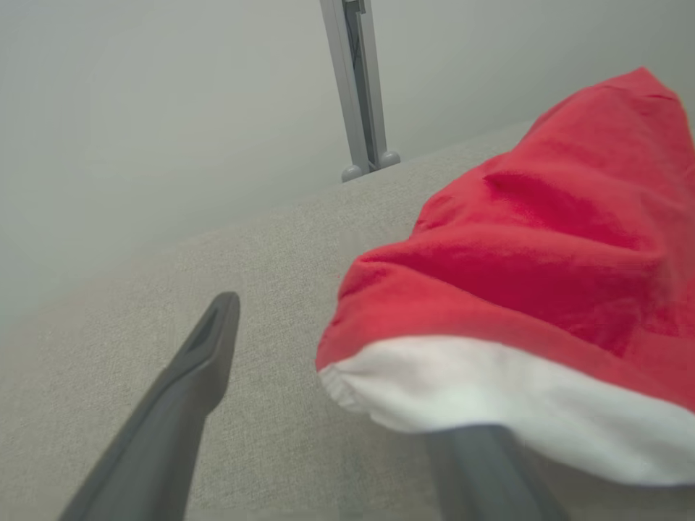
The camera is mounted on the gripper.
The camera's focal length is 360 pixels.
Verify: point [274, 410] has smaller depth from the camera than point [100, 287].
yes
How much distance separates the camera from point [158, 453]? Round it.
0.06 metres, roughly.
Please tell me the depth of point [168, 195] as seen from the camera. Round it.
0.61 metres from the camera.
Point [174, 69] is how far from point [100, 287]? Round it.
It comes to 0.34 metres.
distance camera point [39, 497]
Round it.
0.19 metres, roughly.
How far is point [416, 43] to point [158, 453]? Round it.
0.66 metres
